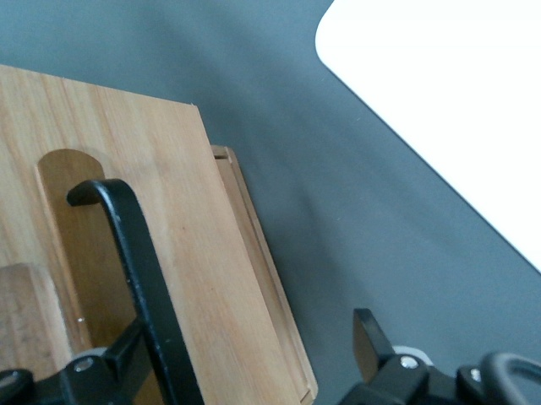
extra camera distance the spot at pixel (x=438, y=336) compared to the handle at (x=136, y=245) (metres) = 0.200
distance the spot at pixel (x=317, y=177) to the tray at (x=456, y=101) (metres) = 0.158
farther from lens, the spot at pixel (x=68, y=350) or the tray at (x=456, y=101) = tray at (x=456, y=101)
